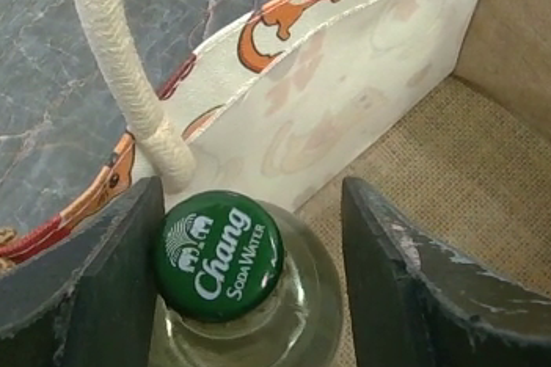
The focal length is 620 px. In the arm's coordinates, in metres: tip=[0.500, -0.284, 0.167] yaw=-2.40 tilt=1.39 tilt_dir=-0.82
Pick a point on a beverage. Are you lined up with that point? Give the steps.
Beverage: at (222, 256)
Spot straight below the gripper: (279, 312)
Error right in the picture ≈ -0.004 m
Error up in the picture ≈ -0.022 m (measured in the arm's xy plane; from this camera angle, the point appears above the landing spot)
Picture right, in the arm's axes = (cos(yaw), sin(yaw)) = (cos(-2.40), sin(-2.40)) = (-0.737, -0.675)
Picture up, in the arm's axes = (-sin(yaw), cos(yaw)) = (0.675, -0.737)
Move = error right × picture right + error up × picture up = -0.004 × (-0.737, -0.675) + (-0.022) × (0.675, -0.737) = (-0.012, 0.019) m
New position = tip + move = (0.500, -0.284) + (-0.012, 0.019) = (0.488, -0.265) m
Length of the move = √((-0.012)² + 0.019²) = 0.022 m
Lined up (within 0.02 m)? 0.022 ≥ 0.02, so no
